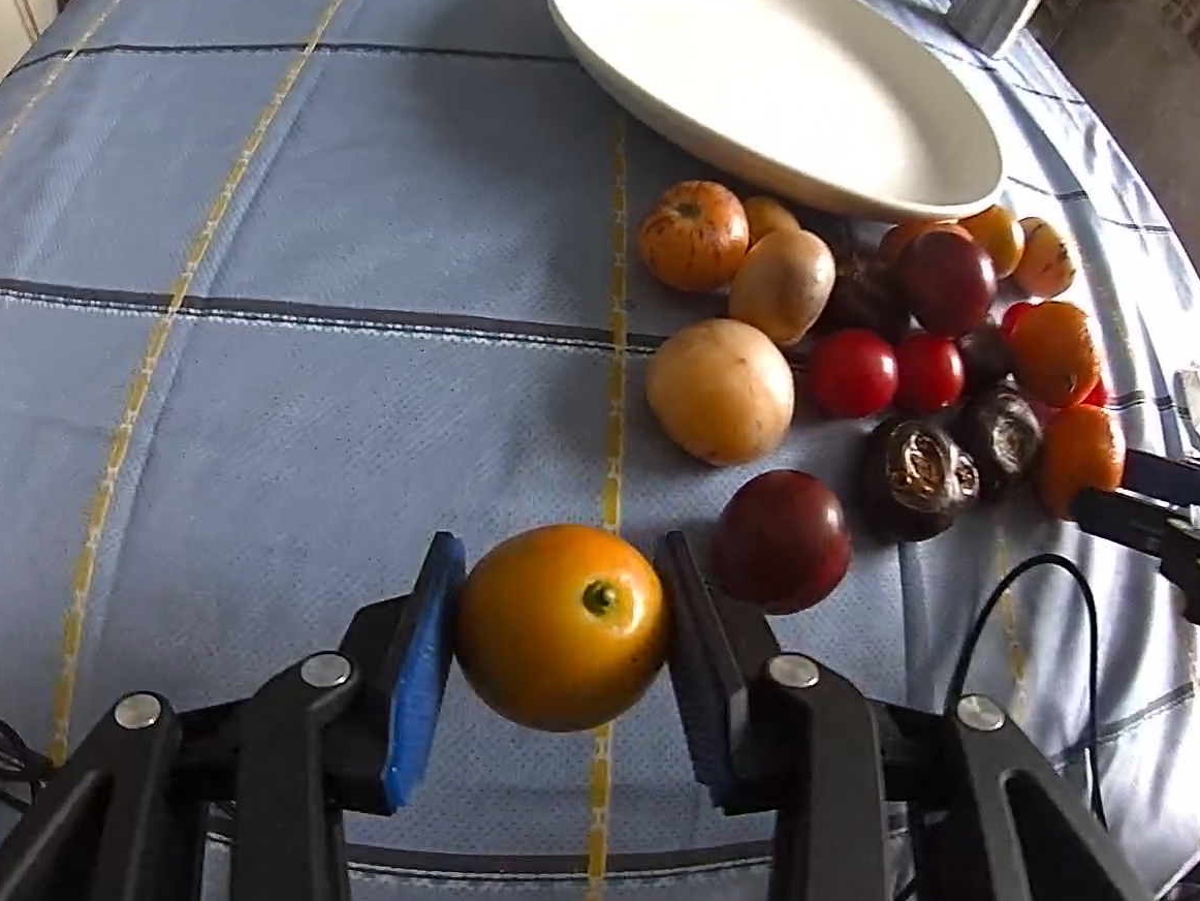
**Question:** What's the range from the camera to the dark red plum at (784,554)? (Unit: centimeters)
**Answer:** 15.1 centimeters

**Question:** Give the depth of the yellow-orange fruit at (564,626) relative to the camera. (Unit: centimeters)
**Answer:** 9.1 centimeters

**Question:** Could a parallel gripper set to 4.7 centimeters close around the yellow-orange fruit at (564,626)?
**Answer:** yep

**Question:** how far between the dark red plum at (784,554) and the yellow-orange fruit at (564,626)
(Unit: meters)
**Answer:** 0.082 meters

